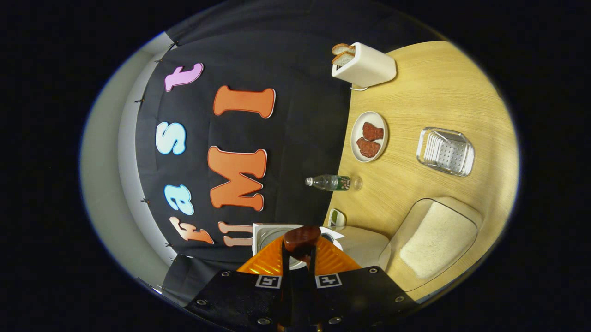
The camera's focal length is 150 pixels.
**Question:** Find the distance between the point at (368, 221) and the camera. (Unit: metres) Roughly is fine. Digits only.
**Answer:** 0.47

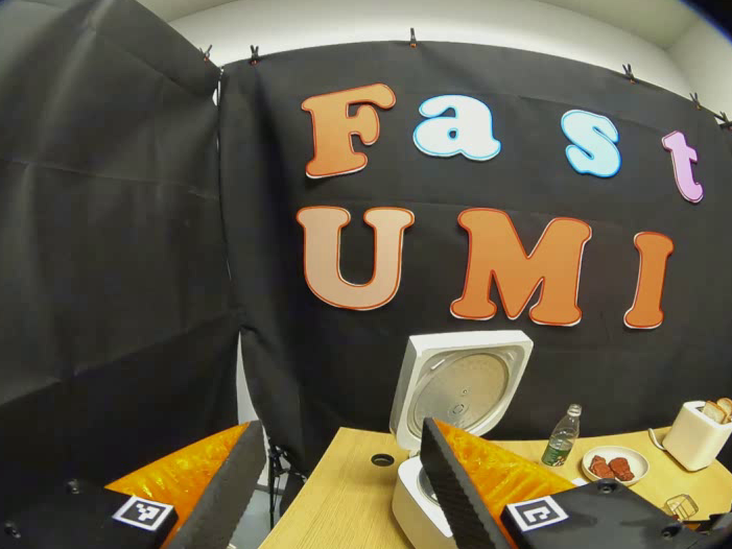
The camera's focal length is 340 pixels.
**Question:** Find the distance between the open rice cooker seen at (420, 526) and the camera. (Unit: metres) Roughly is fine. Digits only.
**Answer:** 0.36

